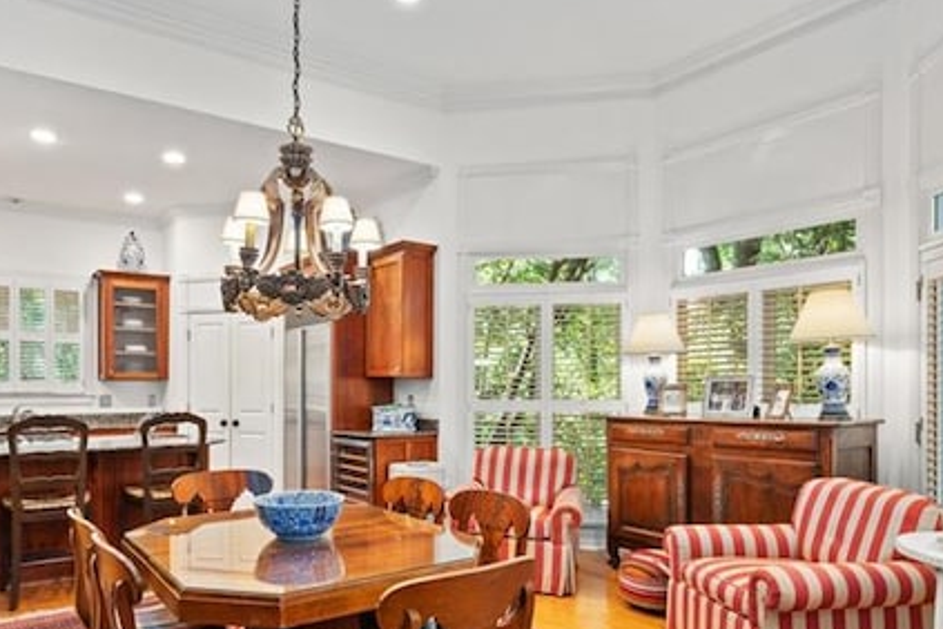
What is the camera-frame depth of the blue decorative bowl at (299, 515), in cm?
249.8
